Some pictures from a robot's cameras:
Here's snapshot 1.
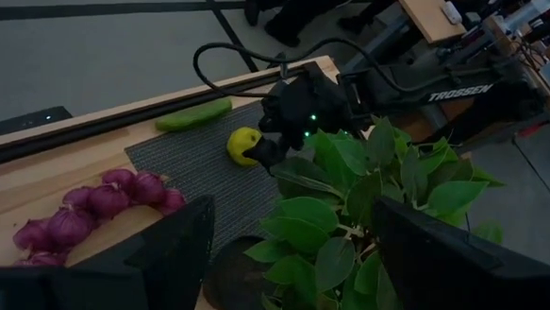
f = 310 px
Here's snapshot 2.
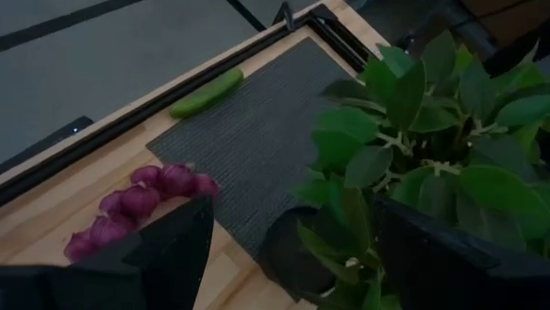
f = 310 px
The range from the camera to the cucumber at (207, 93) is 56 cm.
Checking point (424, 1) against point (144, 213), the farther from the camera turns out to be point (424, 1).
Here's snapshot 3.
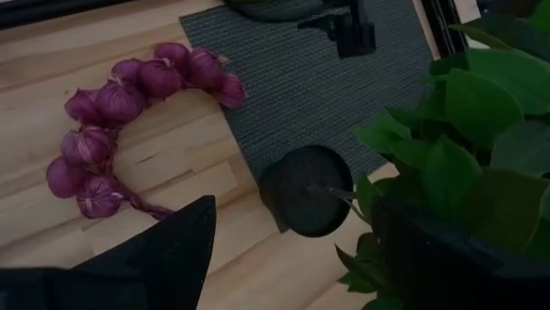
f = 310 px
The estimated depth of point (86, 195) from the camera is 32 cm.
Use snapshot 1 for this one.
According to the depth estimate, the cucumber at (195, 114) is 59 cm from the camera.
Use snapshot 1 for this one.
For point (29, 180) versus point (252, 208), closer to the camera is point (29, 180).
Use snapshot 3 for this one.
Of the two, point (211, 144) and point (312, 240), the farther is point (312, 240).
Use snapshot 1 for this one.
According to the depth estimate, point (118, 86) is 150 cm from the camera.
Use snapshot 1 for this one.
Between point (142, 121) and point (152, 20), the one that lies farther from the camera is point (152, 20).
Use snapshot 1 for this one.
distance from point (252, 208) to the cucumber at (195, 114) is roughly 21 cm
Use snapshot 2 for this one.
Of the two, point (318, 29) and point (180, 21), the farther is point (180, 21).
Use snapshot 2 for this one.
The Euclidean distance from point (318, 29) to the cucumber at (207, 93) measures 39 cm.
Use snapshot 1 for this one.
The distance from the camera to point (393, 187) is 18 cm.
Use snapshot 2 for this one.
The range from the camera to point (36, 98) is 131 cm.
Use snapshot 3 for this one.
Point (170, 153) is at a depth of 41 cm.
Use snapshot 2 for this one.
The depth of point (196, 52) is 172 cm.
